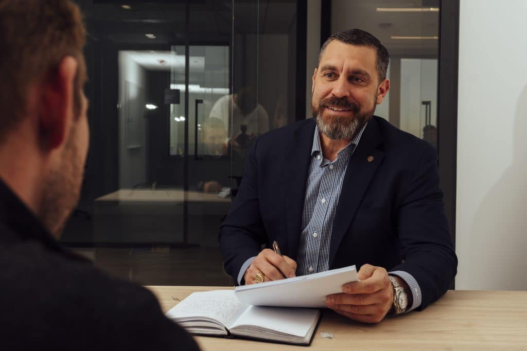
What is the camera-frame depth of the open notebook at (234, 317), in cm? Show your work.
Opposite edges: (170, 309), (318, 323)
Physical size across the view ≈ 33.0 cm
Size in the image = √((318 - 170)² + (323 - 309)²) = 149 px
Focal length ≈ 550 px
Depth = focal length × physical size / size in the image = 550 × 33.0 / 149 = 121.8 cm
